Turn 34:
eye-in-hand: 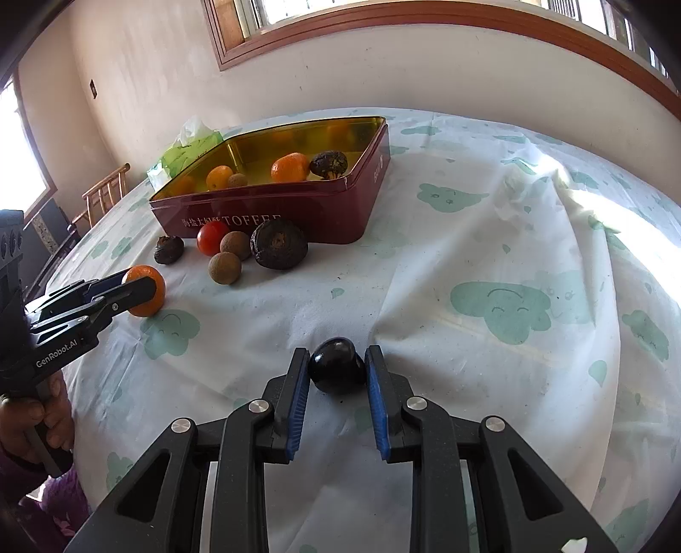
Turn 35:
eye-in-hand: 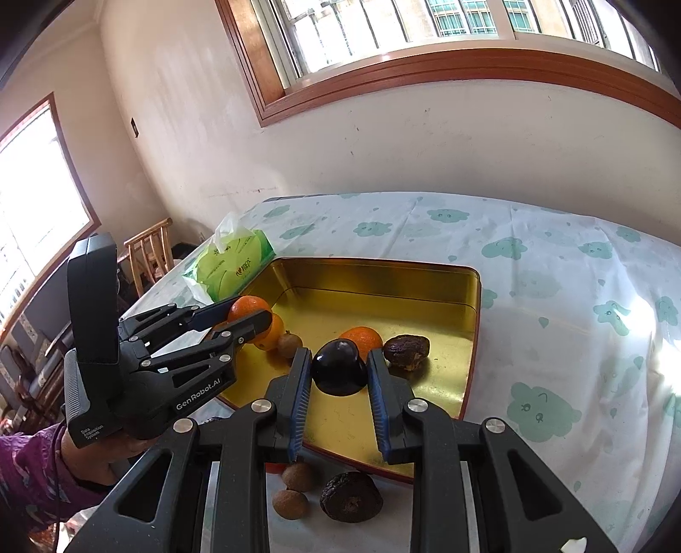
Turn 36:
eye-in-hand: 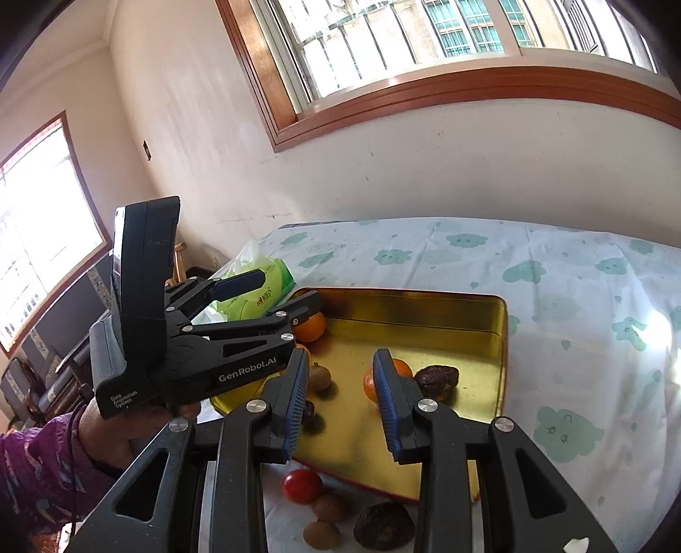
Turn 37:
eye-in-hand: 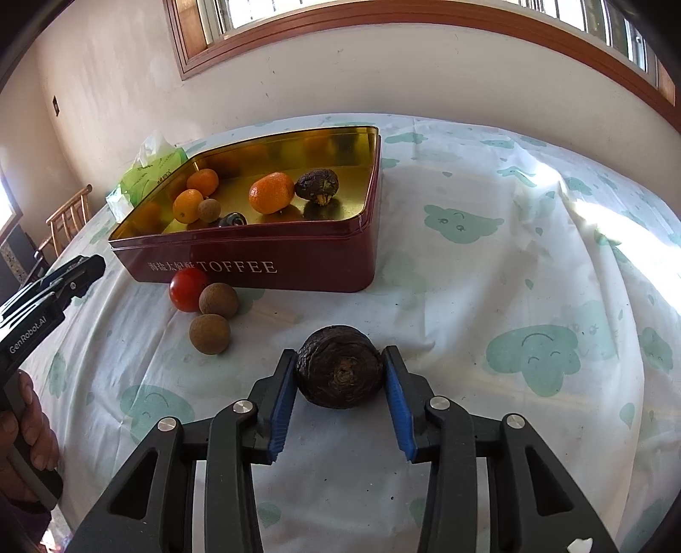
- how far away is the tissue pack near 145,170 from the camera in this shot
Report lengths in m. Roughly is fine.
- I'd estimate 0.28 meters.
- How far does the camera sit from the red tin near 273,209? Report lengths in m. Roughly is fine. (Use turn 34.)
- 0.18 meters.
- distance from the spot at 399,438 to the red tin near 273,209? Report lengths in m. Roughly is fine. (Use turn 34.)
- My estimate is 0.17 meters.
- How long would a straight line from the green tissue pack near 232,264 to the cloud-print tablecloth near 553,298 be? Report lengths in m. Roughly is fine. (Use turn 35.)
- Looks like 0.41 meters.
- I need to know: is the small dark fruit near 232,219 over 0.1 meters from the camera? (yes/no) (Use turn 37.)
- yes
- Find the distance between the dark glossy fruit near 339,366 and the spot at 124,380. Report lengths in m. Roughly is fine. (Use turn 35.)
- 0.13 meters or so.
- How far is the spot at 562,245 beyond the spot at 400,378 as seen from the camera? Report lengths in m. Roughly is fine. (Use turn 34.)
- That's about 0.05 meters.
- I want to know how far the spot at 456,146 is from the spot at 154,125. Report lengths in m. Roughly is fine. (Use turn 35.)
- ~1.93 meters
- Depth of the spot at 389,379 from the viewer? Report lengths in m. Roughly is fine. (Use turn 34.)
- Its depth is about 0.09 meters.
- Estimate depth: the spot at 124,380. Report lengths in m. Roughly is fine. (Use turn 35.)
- I'd estimate 0.11 meters.
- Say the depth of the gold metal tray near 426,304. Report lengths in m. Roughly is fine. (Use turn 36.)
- Close to 0.25 meters.
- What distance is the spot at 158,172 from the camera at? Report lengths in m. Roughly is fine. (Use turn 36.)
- It's about 1.77 meters away.
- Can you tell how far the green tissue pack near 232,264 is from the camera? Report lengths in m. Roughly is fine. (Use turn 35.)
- Around 0.36 meters.
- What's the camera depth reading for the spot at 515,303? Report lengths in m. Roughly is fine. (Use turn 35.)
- 0.22 meters from the camera.
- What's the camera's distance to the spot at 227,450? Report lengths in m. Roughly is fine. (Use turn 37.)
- Roughly 0.06 meters from the viewpoint.
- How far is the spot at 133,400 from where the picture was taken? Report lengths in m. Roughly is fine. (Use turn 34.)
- About 0.13 meters.
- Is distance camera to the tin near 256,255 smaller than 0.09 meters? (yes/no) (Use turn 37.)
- no
